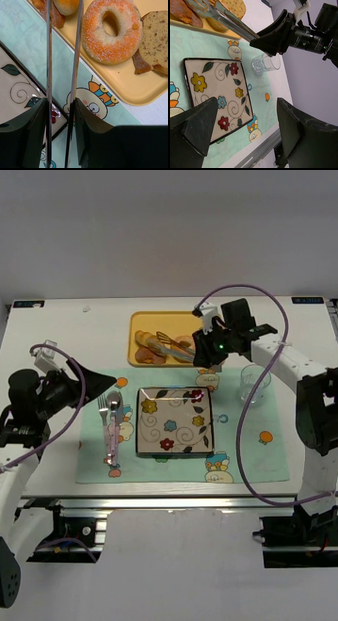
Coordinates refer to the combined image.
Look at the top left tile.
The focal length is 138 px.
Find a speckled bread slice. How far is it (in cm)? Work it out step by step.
Position in the image: (161, 42)
Edge pixels: (155, 11), (155, 71)
Size in the image = 71 − 11 = 60 px
Real size ≈ 8.2 cm
Distance from the camera = focal length × real size ÷ size in the image = 138 × 8.2 ÷ 60 = 18.9 cm
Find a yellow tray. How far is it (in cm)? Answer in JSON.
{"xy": [150, 94], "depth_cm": 21.4}
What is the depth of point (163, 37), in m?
0.184
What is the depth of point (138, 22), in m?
0.175
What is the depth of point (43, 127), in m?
0.112
